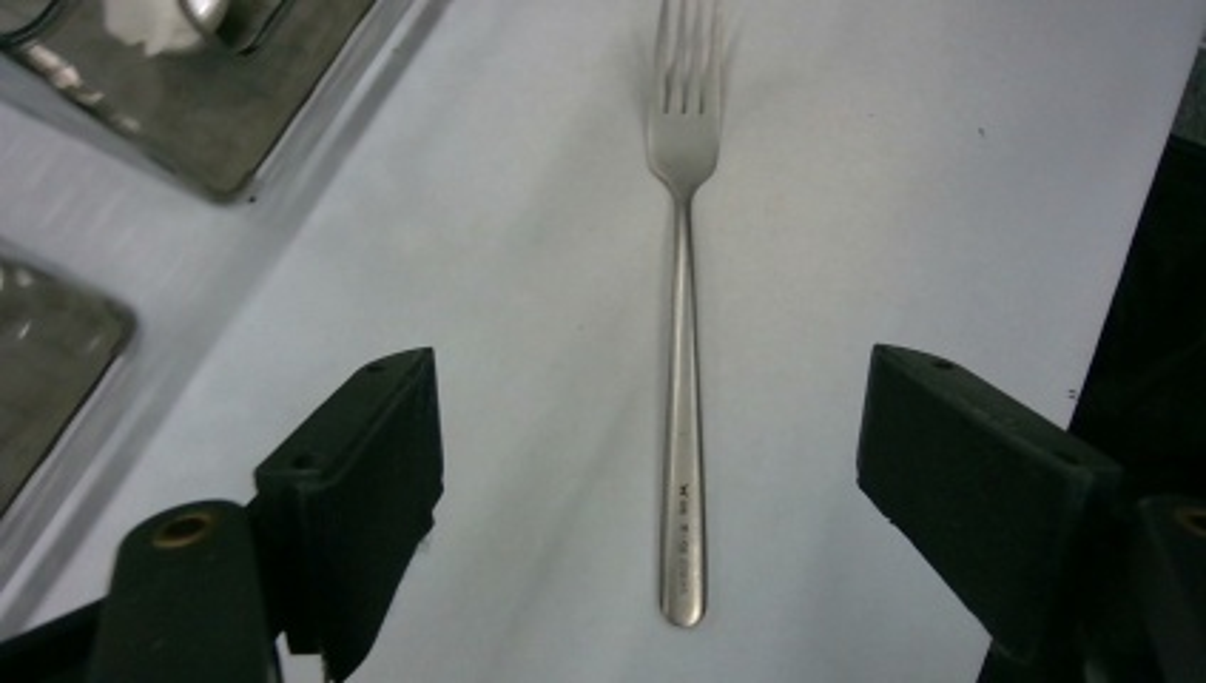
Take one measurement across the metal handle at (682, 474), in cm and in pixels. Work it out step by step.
True size: about 12.7 cm
Edge pixels: (682, 200), (682, 624)
Size in the image = 624 - 200 = 424 px
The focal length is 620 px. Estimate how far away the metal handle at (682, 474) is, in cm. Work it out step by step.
Distance from the camera = focal length * true size / size in the image = 620 * 12.7 / 424 = 18.6 cm
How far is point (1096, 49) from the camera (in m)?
0.21
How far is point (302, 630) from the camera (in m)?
0.07
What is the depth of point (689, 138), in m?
0.21
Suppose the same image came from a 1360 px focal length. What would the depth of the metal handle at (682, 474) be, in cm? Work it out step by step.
Distance from the camera = focal length * true size / size in the image = 1360 * 12.7 / 424 = 40.7 cm
